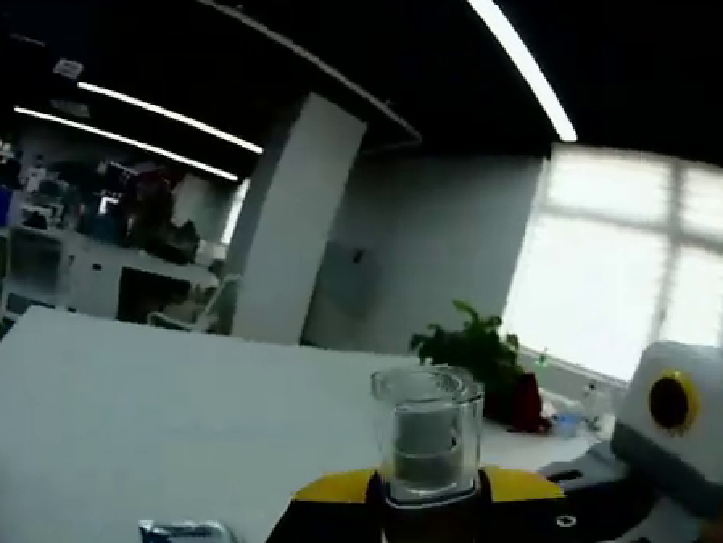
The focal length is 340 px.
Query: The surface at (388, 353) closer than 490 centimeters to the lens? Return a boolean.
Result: true
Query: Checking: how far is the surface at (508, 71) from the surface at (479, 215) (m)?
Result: ~1.323 meters
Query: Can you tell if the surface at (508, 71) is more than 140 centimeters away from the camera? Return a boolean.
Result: true
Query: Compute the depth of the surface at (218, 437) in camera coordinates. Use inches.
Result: ~20.6 inches
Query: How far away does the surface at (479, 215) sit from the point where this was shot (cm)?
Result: ~291.1 centimeters
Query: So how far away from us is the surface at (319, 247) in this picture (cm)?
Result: ~328.8 centimeters
